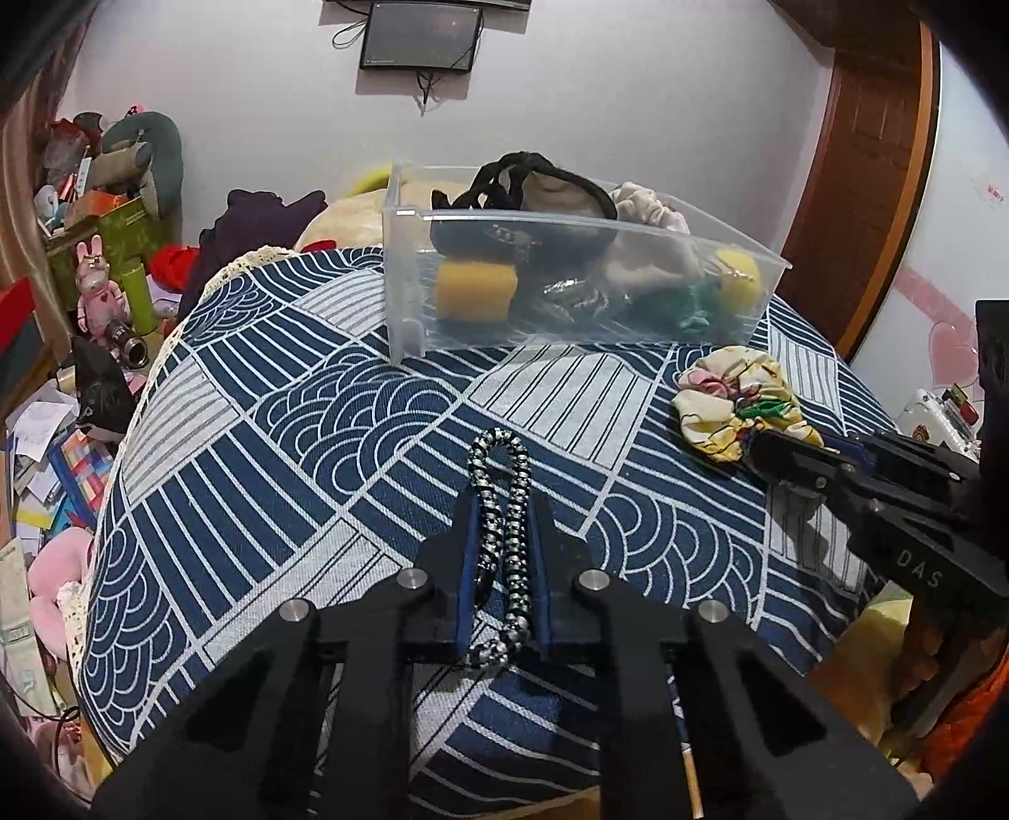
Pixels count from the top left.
Q: Drawing a vertical divider line midway between the yellow sponge and the yellow floral scrunchie, which side of it is the yellow floral scrunchie on, right or left?
A: Right
Q: If the yellow floral scrunchie were pushed straight away from the yellow sponge, which way would it move from the camera's view, left or right?
A: Right
